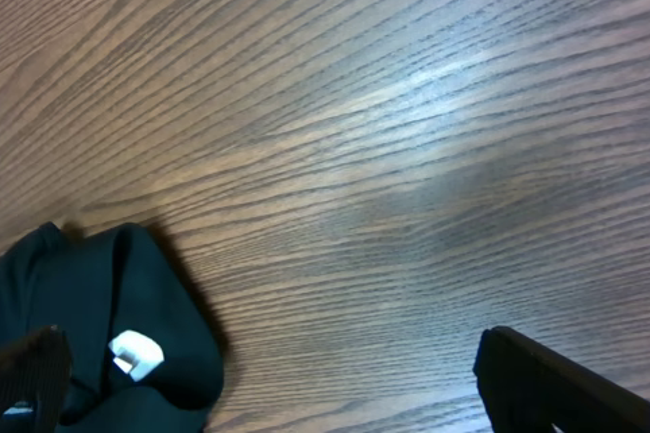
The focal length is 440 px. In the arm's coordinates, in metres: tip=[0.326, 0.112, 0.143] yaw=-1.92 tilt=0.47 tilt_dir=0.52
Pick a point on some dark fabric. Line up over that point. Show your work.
Dark fabric: at (95, 286)
Where the gripper would land: (376, 218)
Gap right in the picture ≈ -0.163 m
Gap up in the picture ≈ -0.050 m
Picture right, in the arm's axes = (cos(yaw), sin(yaw)) = (cos(-1.92), sin(-1.92)) = (-0.342, -0.940)
Picture up, in the arm's axes = (-sin(yaw), cos(yaw)) = (0.940, -0.342)
Move = gap right × picture right + gap up × picture up = -0.163 × (-0.342, -0.940) + (-0.050) × (0.940, -0.342) = (0.009, 0.170) m
Target = tip + move = (0.326, 0.112) + (0.009, 0.170) = (0.335, 0.282) m
Distance to move = √(0.009² + 0.170²) = 0.170 m
Lined up before the move (within 0.02 m)? 0.170 ≥ 0.02, so no
